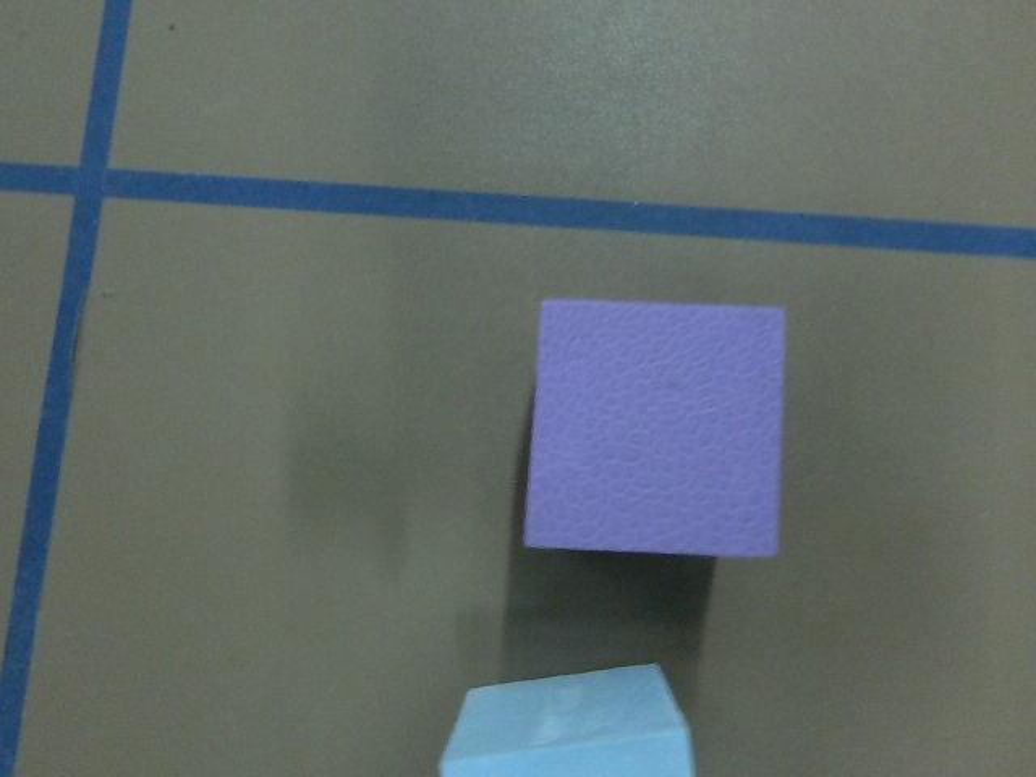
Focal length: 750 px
Input: Does the purple block measure wider than 0.1m across?
A. Yes
B. No
Output: B.
Input: What's the camera depth reading for the purple block?
A. 0.183m
B. 0.097m
Output: A.
